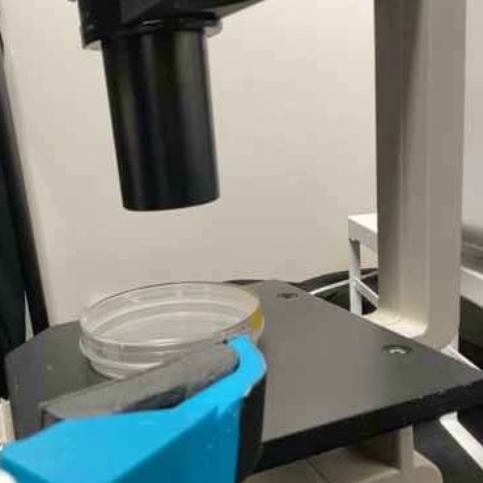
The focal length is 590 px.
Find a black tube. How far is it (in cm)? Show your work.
Pixel: (157, 70)
Edges: (152, 31), (173, 207)
Size in pixels = sqrt((173 - 152)^2 + (207 - 31)^2) = 177 px
Real size ≈ 6.8 cm
Distance = focal length * real size / size in pixels = 590 * 6.8 / 177 = 22.7 cm
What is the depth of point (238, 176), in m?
1.128
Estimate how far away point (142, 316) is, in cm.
30.1
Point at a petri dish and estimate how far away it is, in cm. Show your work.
Pixel: (145, 326)
Edges: (79, 346), (258, 299)
Size in pixels = sqrt((258 - 79)^2 + (346 - 299)^2) = 185 px
Real size ≈ 9.3 cm
Distance = focal length * real size / size in pixels = 590 * 9.3 / 185 = 29.7 cm
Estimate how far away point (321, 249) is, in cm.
117.6
